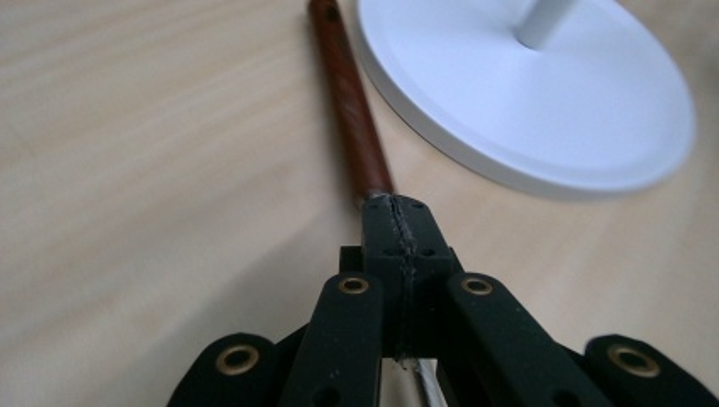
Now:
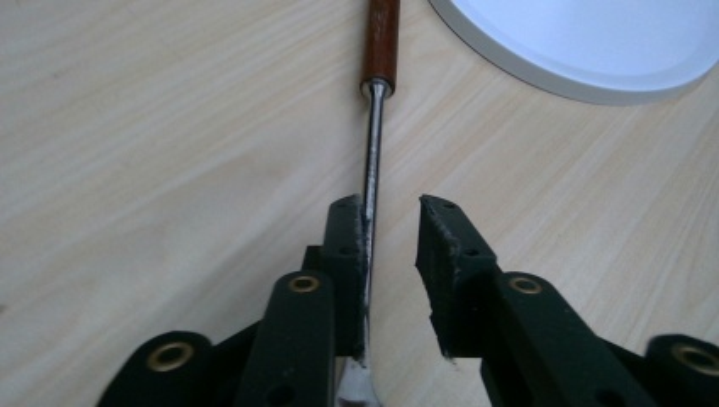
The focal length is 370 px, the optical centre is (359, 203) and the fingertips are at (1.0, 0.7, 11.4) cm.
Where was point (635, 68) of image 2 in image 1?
[592, 161]
